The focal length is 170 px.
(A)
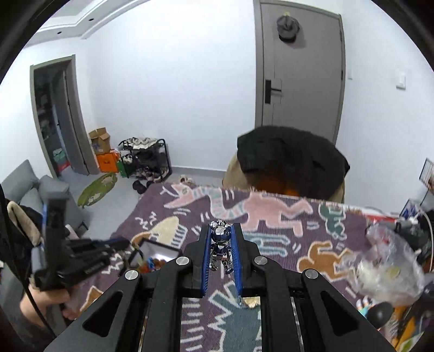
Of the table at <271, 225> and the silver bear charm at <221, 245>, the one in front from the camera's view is the silver bear charm.
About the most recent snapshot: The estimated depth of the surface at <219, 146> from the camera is 5.9 ft.
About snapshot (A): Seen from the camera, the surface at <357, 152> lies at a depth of 3.3 ft.
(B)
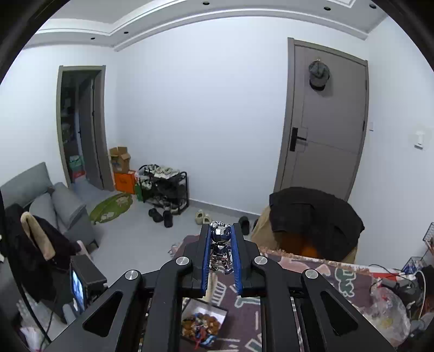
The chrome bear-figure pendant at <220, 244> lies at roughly 0.4 ft from the camera.
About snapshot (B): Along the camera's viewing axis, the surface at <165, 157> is 6.7 ft out.
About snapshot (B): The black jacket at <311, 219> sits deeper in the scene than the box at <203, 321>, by 1.1 ft.
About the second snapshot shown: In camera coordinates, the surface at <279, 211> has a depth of 2.3 ft.
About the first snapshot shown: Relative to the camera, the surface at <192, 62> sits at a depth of 4.3 ft.
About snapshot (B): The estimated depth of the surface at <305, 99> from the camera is 4.1 ft.
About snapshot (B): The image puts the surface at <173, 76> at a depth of 5.1 ft.
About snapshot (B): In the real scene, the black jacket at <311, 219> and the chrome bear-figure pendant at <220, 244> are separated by 2.2 ft, point to point.
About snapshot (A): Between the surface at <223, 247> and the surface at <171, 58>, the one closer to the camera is the surface at <223, 247>.
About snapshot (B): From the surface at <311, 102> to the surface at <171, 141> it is 5.2 ft.
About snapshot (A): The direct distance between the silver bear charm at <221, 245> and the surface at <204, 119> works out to 5.6 ft.
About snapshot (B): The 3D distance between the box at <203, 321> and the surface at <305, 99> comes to 5.6 ft.
